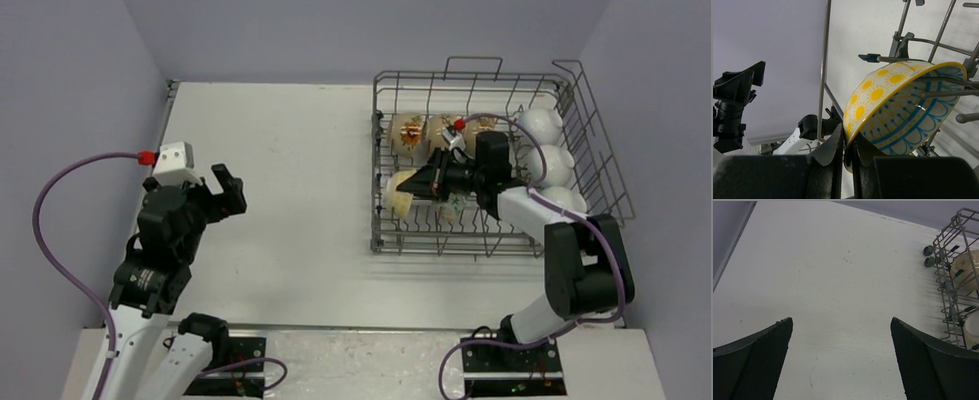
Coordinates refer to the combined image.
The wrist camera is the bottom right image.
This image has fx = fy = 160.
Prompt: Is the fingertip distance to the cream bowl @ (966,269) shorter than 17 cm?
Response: Nope

